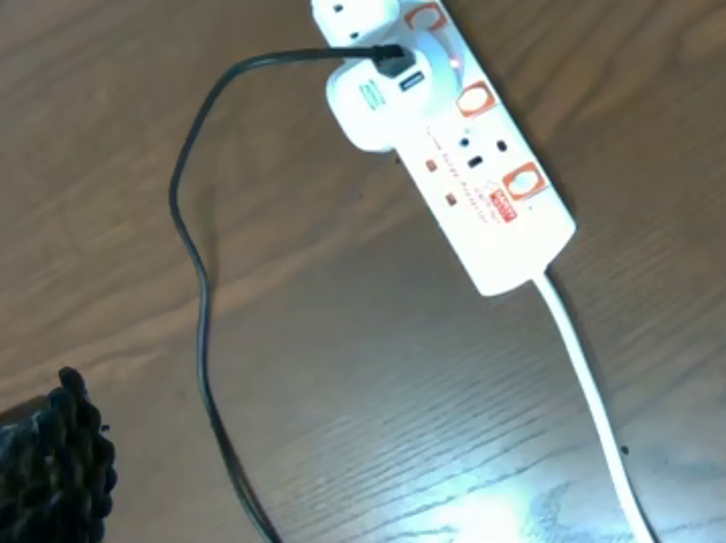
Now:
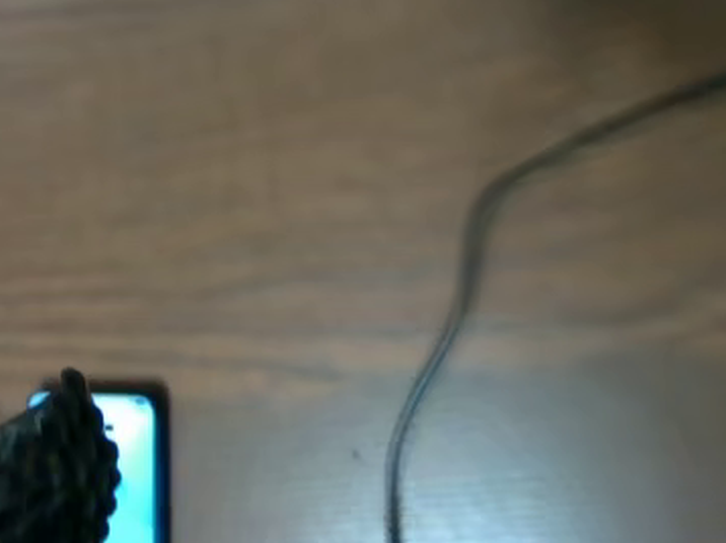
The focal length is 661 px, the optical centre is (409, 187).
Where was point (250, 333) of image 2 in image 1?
[89, 341]
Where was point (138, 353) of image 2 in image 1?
[22, 384]
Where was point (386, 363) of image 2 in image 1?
[180, 326]
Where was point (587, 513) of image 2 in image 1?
[328, 371]
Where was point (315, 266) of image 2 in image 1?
[115, 280]
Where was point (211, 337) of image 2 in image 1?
[65, 353]
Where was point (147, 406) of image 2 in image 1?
hidden
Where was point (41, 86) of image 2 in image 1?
out of view
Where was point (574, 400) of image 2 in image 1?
[298, 303]
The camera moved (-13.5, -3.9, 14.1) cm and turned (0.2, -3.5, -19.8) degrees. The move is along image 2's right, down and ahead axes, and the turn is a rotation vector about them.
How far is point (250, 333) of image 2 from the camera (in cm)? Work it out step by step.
Match in image 1: (89, 341)
Lens distortion: small
Without the rotation = (89, 341) rotated by (-0.2, 3.5, 19.8) degrees = (104, 231)
Parallax in x = 104 - 250 = -146 px
Pixels from centre = 104 - 409 = -305 px
Depth = (focal length · move right - pixels from centre · move ahead) / parallax = (661 · (-13.5) - (-305) · 14.1) / (-146) = (-8923.5 - (-4300.5)) / (-146) = -4623 / (-146) = 31.7 cm
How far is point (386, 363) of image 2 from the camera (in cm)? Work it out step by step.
Match in image 1: (180, 326)
Lens distortion: small
Without the rotation = (180, 326) rotated by (-0.2, 3.5, 19.8) degrees = (191, 248)
Parallax in x = 191 - 386 = -195 px
Pixels from centre = 191 - 409 = -218 px
Depth = (focal length · move right - pixels from centre · move ahead) / parallax = (661 · (-13.5) - (-218) · 14.1) / (-195) = (-8923.5 - (-3073.8)) / (-195) = -5849.7 / (-195) = 30.0 cm
